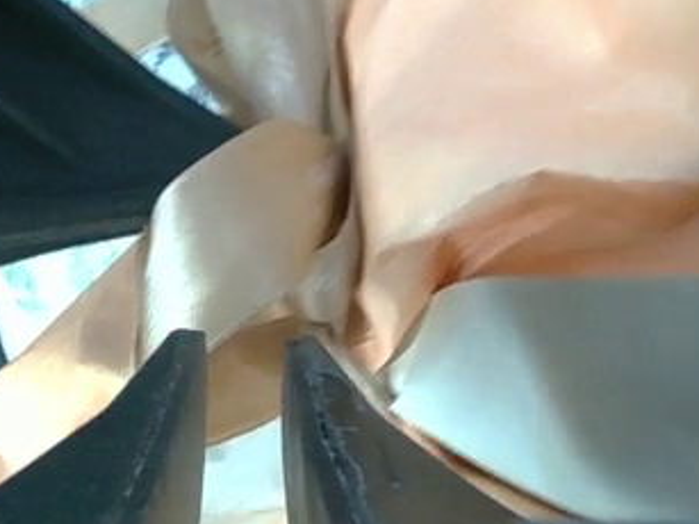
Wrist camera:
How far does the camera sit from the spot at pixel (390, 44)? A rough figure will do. ~7 in
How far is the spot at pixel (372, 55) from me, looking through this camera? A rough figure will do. ~7 in
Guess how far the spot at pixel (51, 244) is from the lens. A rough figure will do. ~7 in
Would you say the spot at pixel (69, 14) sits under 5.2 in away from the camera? Nope
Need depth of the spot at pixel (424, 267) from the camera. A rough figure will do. ~7 in
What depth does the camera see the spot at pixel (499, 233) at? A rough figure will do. ~6 in
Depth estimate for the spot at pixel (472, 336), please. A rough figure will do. ~6 in
